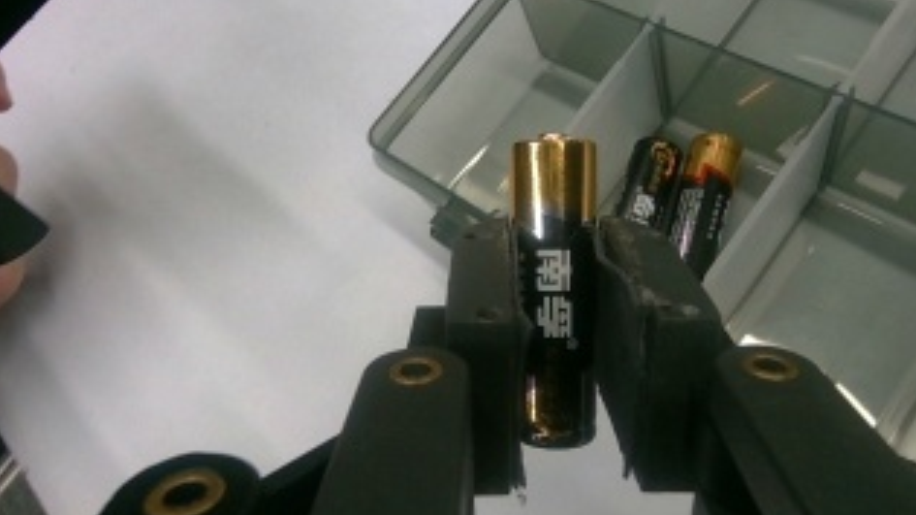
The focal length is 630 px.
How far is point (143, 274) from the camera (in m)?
0.238
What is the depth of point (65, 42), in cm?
31.6
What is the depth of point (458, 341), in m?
0.074
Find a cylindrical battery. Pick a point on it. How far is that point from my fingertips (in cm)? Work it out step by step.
Where the fingertips would meet: pixel (557, 324), depth ≈ 11.2 cm
Cylindrical battery: pixel (553, 196), depth ≈ 8.9 cm
Ahead = object depth − fingertip depth = 8.9 − 11.2 = -2.3 cm
Right of the fingertips ≈ -0.2 cm
Down from the fingertips ≈ -1.9 cm
Distance = √(ahead² + right² + down²) = √((-2.3)² + (-0.2)² + (-1.9)²) = 3.0 cm
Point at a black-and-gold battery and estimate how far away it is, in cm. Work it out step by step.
Location: (710, 167)
Edges: (680, 197), (725, 209)
Span in the image = √((725 − 680)² + (209 − 197)²) = 47 px
Actual span ≈ 1.2 cm
Distance from the camera = focal length × actual span / span in the image = 630 × 1.2 / 47 = 16.1 cm
